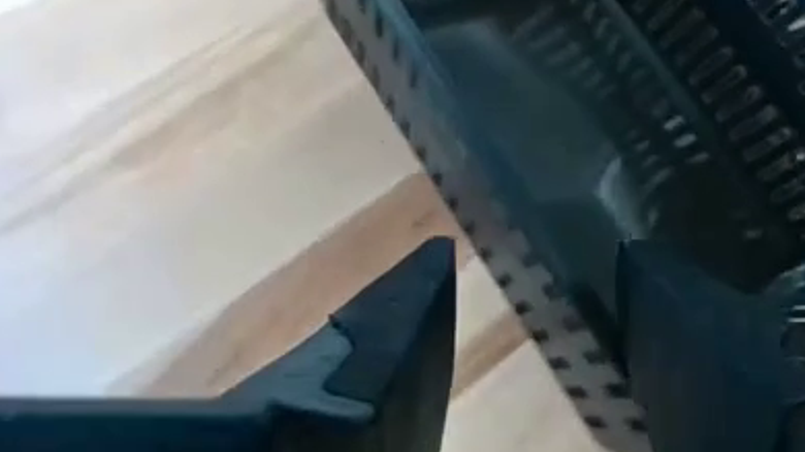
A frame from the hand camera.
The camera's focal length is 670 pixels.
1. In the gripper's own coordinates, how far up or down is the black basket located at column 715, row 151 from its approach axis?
down 0.8 inches
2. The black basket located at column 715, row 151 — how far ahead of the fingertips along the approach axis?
4.7 inches
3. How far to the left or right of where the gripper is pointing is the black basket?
right 2.6 inches
